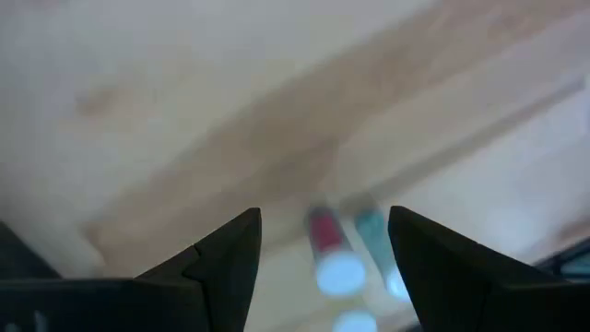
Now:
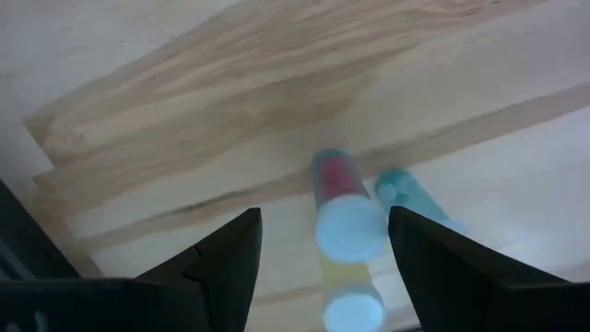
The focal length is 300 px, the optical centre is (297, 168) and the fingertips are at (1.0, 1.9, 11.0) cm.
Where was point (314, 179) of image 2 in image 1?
[309, 233]
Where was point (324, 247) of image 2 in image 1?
[324, 287]
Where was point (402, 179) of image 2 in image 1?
[375, 217]
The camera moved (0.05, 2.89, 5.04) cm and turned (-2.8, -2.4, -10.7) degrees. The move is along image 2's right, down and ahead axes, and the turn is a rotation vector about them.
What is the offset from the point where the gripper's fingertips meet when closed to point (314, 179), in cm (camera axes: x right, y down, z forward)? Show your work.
Match in image 1: (309, 233)
Lens distortion: small
Without the rotation = (309, 233) rotated by (2.8, 2.4, 10.7) degrees = (311, 220)
Parallax in y = 220 - 179 = 41 px
Pixels from centre = 220 - 168 = 52 px
Depth = (focal length * move down - pixels from centre * move ahead) / parallax = (300 * 2.89 - 52 * 5.04) / 41 = (867 - 262.08) / 41 = 604.92 / 41 = 14.8 cm
Right of the camera = (x - centre x) * depth / focal length = (314 - 297) * 14.8 / 300 = 0.8 cm
Down from the camera = (y - centre y) * depth / focal length = (179 - 168) * 14.8 / 300 = 0.5 cm
Offset = (right, down, depth) - fingertips = (0.8, 0.5, 14.8) - (1.0, 1.9, 11.0) = (-0.2, -1.4, 3.8) cm
Between the fingers? no
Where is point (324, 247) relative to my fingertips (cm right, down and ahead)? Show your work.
Match in image 1: (324, 287)
Lens distortion: small
Without the rotation = (324, 287) rotated by (2.8, 2.4, 10.7) degrees = (315, 275)
Parallax in y = 275 - 247 = 28 px
Pixels from centre = 275 - 168 = 107 px
Depth = (focal length * move down - pixels from centre * move ahead) / parallax = (300 * 2.89 - 107 * 5.04) / 28 = (867 - 539.28) / 28 = 327.72 / 28 = 11.7 cm
Right of the camera = (x - centre x) * depth / focal length = (324 - 297) * 11.7 / 300 = 1.1 cm
Down from the camera = (y - centre y) * depth / focal length = (247 - 168) * 11.7 / 300 = 3.1 cm
Offset = (right, down, depth) - fingertips = (1.1, 3.1, 11.7) - (1.0, 1.9, 11.0) = (0.1, 1.2, 0.7) cm
Between the fingers? maybe
